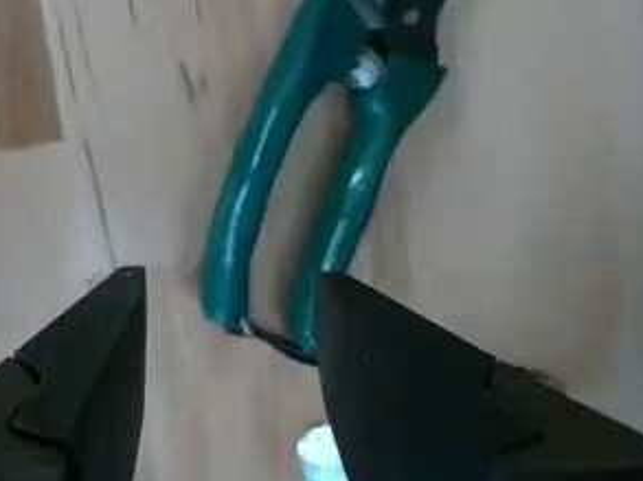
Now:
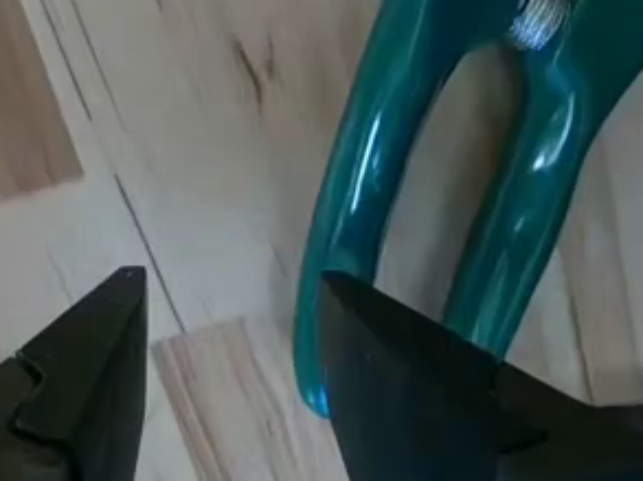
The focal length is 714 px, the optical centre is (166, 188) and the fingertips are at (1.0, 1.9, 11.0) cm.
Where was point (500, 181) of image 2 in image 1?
[340, 171]
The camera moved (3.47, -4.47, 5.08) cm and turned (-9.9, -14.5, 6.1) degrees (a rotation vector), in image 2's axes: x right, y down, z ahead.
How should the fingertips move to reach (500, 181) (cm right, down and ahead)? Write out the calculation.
Match in image 1: (340, 171)
Lens distortion: small
Corrected for the turn = (340, 171) rotated by (9.9, 14.5, -6.1) degrees = (545, 6)
Parallax in y = 6 - 181 = -175 px
Pixels from centre = 6 - 188 = -182 px
Depth = (focal length * move down - pixels from centre * move ahead) / parallax = (714 * (-4.47) - (-182) * 5.08) / (-175) = (-3191.58 - (-924.56)) / (-175) = -2267.02 / (-175) = 13.0 cm
Right of the camera = (x - centre x) * depth / focal length = (500 - 166) * 13.0 / 714 = 6.1 cm
Down from the camera = (y - centre y) * depth / focal length = (181 - 188) * 13.0 / 714 = -0.1 cm
From the fingertips = (right, down, depth) - fingertips = (6.1, -0.1, 13.0) - (1.0, 1.9, 11.0) = (5.1, -2.0, 2.0) cm
If I closed now, would that point be between the fingertips? no
